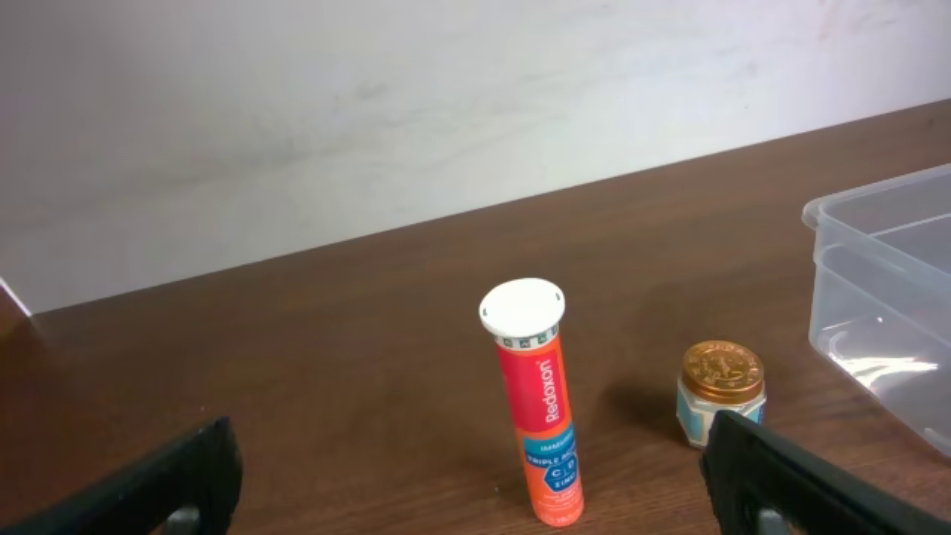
(1) What distance is the white cap at column 522, row 306 from the camera at? A rough figure will do.
Solution: 0.18 meters
(2) My fingers vs the small gold-lidded jar at column 719, row 390: how far apart, left to right? A rough figure will do.
Solution: Right 0.12 meters
(3) State whether the white cap at column 522, row 306 appears left or right of the gripper.
Solution: Right
(4) The small gold-lidded jar at column 719, row 390: how far in front of the fingers, along the direction the hand points? A rough figure will do.
Solution: 0.12 meters
